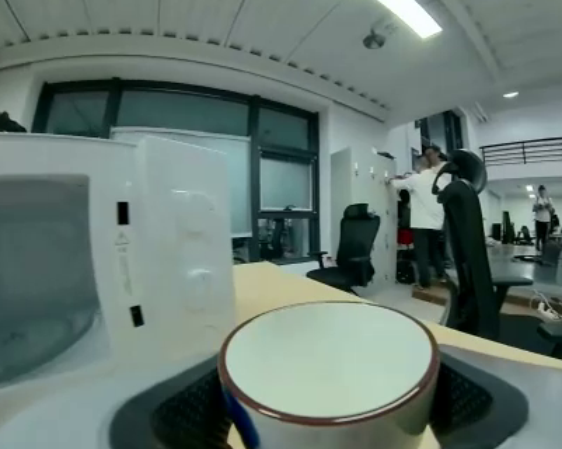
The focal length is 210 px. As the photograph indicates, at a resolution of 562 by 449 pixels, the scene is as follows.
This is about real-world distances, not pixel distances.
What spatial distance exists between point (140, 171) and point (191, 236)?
7.7cm

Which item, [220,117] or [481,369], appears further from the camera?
[220,117]

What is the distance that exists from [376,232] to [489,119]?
4856mm

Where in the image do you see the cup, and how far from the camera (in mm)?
(328, 410), 49 mm

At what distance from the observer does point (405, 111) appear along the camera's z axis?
2857 mm

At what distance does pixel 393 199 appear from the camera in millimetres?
2683

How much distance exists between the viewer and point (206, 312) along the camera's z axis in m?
0.214

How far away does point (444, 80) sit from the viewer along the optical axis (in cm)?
205.2

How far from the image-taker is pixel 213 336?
0.711 feet

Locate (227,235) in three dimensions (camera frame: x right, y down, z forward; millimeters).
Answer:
(-60, 11, 240)

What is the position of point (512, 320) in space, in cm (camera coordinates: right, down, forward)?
(86.6, 35.0, 45.9)

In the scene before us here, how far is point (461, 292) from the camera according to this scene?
527 mm

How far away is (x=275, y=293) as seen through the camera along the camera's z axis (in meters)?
0.507

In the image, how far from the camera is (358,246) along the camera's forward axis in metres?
1.936

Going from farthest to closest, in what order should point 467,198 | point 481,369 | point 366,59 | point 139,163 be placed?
point 366,59
point 467,198
point 139,163
point 481,369

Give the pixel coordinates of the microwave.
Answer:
(23, 263)

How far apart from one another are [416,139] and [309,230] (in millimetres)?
2991

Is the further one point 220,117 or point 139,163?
point 220,117

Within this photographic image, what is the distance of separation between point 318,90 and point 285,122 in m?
0.637
